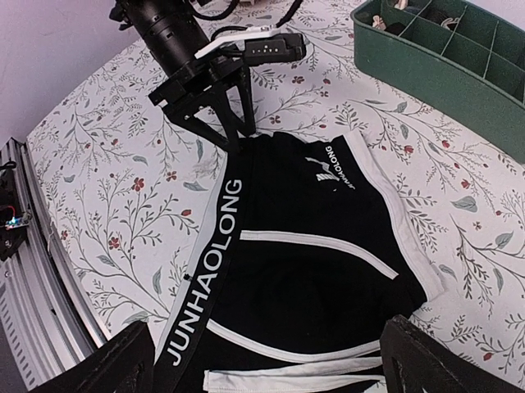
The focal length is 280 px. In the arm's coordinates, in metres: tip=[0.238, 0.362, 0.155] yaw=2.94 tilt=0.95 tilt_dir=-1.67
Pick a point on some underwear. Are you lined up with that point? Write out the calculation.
Underwear: at (307, 258)
Spot straight below the gripper: (291, 334)
Error right in the picture ≈ 0.017 m
Error up in the picture ≈ 0.066 m
Picture right, in the arm's axes = (cos(yaw), sin(yaw)) = (cos(2.94), sin(2.94)) = (-0.980, 0.200)
Picture up, in the arm's axes = (-sin(yaw), cos(yaw)) = (-0.200, -0.980)
Move = error right × picture right + error up × picture up = 0.017 × (-0.980, 0.200) + 0.066 × (-0.200, -0.980) = (-0.030, -0.061) m
New position = tip + move = (0.238, 0.362) + (-0.030, -0.061) = (0.208, 0.301) m
Length of the move = √((-0.030)² + (-0.061)²) = 0.068 m
Lined up (within 0.02 m)? 0.068 ≥ 0.02, so no
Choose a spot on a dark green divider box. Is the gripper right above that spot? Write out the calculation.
Dark green divider box: at (465, 70)
Spot straight below the gripper: (291, 334)
Error right in the picture ≈ 0.210 m
Error up in the picture ≈ 0.222 m
Picture right, in the arm's axes = (cos(yaw), sin(yaw)) = (cos(2.94), sin(2.94)) = (-0.980, 0.200)
Picture up, in the arm's axes = (-sin(yaw), cos(yaw)) = (-0.200, -0.980)
Move = error right × picture right + error up × picture up = 0.210 × (-0.980, 0.200) + 0.222 × (-0.200, -0.980) = (-0.250, -0.176) m
New position = tip + move = (0.238, 0.362) + (-0.250, -0.176) = (-0.012, 0.186) m
Length of the move = √((-0.250)² + (-0.176)²) = 0.306 m
Lined up (within 0.02 m)? 0.306 ≥ 0.02, so no
